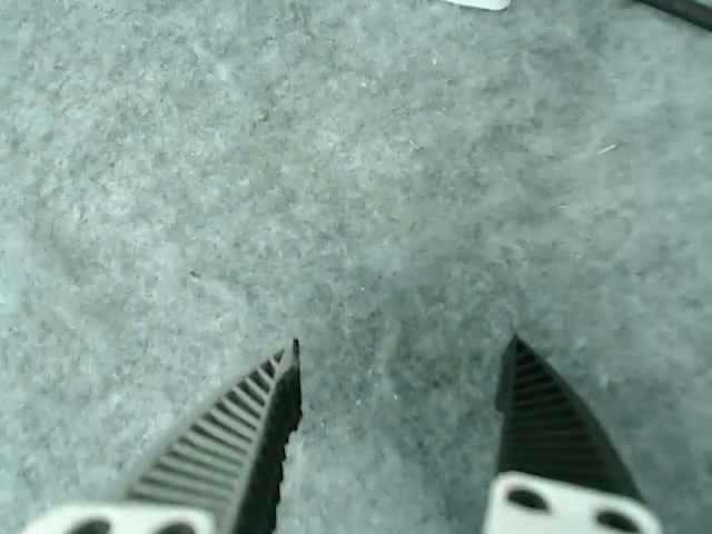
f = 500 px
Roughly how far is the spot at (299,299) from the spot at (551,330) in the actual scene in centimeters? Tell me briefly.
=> Roughly 7.5 centimetres in a straight line.
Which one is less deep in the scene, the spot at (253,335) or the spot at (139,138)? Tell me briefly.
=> The spot at (253,335) is closer to the camera.
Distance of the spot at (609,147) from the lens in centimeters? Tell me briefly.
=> The depth is 14.6 centimetres.
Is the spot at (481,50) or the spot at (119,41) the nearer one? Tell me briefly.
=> That would be the spot at (481,50).
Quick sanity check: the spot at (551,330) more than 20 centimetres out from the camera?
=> no
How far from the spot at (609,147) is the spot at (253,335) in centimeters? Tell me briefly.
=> 12.1 centimetres or so.
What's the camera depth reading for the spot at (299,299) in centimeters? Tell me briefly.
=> It's 15.9 centimetres away.
